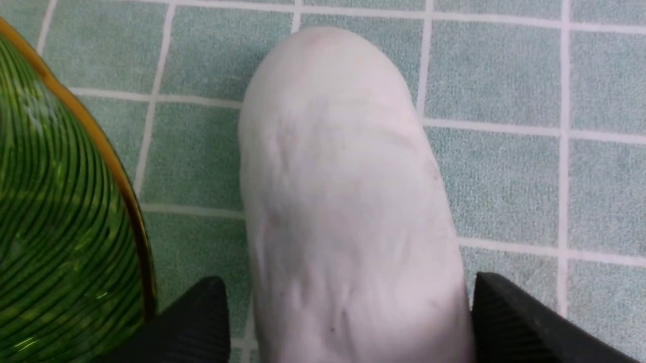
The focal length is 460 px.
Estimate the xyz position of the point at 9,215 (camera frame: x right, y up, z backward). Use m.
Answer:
(-0.103, -0.008, -0.146)

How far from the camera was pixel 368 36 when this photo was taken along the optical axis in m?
0.16

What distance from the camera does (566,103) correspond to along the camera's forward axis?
0.491 ft

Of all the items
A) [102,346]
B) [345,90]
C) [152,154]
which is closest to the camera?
[345,90]

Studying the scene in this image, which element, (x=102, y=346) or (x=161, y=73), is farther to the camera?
(x=161, y=73)

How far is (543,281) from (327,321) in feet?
0.26

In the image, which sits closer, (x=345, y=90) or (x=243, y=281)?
(x=345, y=90)

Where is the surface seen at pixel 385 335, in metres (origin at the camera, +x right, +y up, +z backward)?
(0.011, -0.030, -0.093)

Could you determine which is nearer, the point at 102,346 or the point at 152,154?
the point at 102,346

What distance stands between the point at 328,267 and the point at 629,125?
0.376 feet

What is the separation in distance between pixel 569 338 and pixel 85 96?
0.544 ft

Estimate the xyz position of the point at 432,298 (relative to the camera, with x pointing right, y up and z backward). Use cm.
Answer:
(2.1, -2.3, -9.7)

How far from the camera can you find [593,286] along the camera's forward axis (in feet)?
0.45

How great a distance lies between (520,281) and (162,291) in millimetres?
112

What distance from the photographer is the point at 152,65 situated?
0.542ft

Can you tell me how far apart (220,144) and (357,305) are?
0.09 metres

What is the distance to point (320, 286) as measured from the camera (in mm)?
95

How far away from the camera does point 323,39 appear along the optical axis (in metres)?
0.12

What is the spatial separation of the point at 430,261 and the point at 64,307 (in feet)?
0.37

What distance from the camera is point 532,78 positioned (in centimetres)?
15.3

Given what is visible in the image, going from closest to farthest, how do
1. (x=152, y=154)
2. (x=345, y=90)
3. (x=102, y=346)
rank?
(x=345, y=90), (x=102, y=346), (x=152, y=154)

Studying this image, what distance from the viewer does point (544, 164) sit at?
14.6 cm

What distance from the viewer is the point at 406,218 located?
10.0 centimetres
